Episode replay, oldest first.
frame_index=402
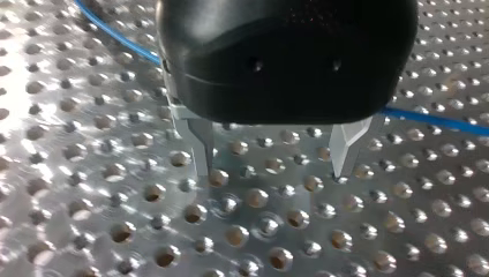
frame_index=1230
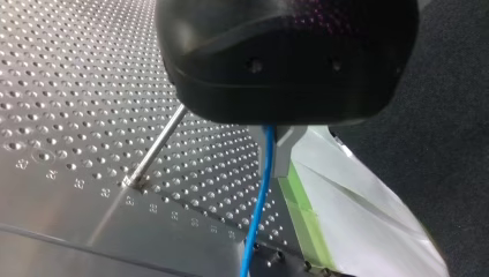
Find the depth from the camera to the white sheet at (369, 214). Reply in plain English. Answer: I'd say 59.8 centimetres.
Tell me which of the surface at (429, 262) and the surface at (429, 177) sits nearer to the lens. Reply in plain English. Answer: That would be the surface at (429, 262).
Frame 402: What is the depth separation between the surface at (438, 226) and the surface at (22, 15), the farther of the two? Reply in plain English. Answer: Around 3.5 centimetres deeper.
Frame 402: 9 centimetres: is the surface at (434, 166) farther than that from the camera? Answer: yes
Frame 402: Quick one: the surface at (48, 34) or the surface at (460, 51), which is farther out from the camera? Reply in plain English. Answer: Probably the surface at (460, 51).
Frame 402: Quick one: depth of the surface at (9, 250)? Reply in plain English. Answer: Approximately 12.7 centimetres.
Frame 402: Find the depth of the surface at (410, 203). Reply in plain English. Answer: It's about 16.8 centimetres away.
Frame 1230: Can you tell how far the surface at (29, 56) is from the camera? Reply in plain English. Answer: Looks like 34.5 centimetres.
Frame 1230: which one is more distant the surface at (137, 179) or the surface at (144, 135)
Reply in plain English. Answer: The surface at (144, 135) is the more distant one.
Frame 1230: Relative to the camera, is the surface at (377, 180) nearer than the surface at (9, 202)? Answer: no
